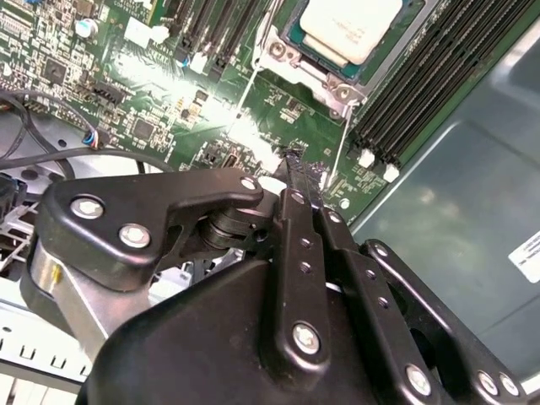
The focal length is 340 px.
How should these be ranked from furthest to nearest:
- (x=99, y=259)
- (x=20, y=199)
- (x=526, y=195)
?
(x=20, y=199) → (x=526, y=195) → (x=99, y=259)

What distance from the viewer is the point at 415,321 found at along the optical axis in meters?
0.104

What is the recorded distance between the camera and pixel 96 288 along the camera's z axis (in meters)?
0.067

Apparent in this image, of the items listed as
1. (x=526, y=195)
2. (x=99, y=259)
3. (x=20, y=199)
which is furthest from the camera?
(x=20, y=199)

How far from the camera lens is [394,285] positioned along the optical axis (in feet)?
0.360

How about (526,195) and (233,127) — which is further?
(233,127)

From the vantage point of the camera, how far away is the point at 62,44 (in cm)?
18.9

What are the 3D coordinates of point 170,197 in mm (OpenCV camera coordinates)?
(-26, -1, 88)

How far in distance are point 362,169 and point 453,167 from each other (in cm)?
5.8

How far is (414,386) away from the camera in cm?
6.3

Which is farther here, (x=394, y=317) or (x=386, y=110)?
(x=386, y=110)

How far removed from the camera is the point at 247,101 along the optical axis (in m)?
0.207

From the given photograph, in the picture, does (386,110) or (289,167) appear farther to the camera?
(386,110)

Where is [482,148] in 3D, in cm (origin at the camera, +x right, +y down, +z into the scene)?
(11.5, -2.8, 17.9)

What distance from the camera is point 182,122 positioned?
0.214m

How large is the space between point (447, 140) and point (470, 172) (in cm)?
3.5

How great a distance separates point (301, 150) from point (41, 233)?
17.5 cm

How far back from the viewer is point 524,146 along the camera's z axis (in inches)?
6.15

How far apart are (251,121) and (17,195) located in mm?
141

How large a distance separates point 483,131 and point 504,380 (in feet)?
0.465

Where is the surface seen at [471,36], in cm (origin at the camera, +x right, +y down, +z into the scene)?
(11.3, -9.2, 18.5)

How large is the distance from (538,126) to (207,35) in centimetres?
17.1

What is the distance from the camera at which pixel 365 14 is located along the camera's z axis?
174 mm
